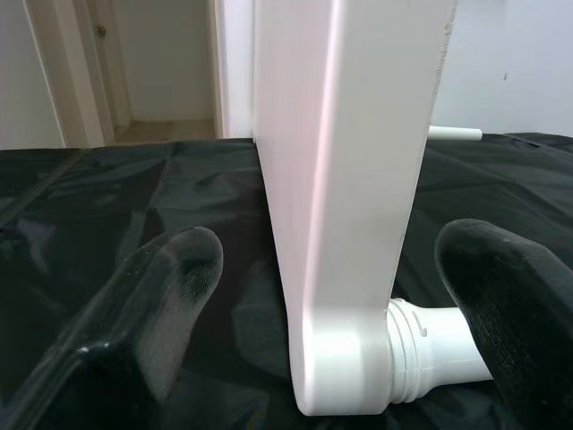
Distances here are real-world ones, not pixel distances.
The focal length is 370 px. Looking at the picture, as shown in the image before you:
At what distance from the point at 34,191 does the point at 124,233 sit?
0.150 metres

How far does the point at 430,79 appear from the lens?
11.6cm

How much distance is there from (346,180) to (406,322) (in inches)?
2.86

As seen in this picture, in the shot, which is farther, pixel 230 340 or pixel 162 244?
pixel 230 340

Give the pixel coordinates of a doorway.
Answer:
(161, 68)

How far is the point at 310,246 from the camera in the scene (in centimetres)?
14.2

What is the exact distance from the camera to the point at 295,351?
16.6cm

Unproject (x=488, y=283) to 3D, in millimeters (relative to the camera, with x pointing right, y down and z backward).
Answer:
(42, 15, -78)

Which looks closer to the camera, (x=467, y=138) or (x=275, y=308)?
(x=275, y=308)

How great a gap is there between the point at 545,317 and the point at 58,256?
0.945 ft

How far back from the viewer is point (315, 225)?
13.6cm

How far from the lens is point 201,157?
484mm

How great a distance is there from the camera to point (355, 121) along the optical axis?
119 mm

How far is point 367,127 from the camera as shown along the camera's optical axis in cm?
12.1

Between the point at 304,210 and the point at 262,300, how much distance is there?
93 mm

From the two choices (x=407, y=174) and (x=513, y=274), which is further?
(x=407, y=174)

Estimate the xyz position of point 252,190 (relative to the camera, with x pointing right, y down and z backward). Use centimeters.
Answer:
(-4.2, -2.5, -38.0)

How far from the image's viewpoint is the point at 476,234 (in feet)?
0.283
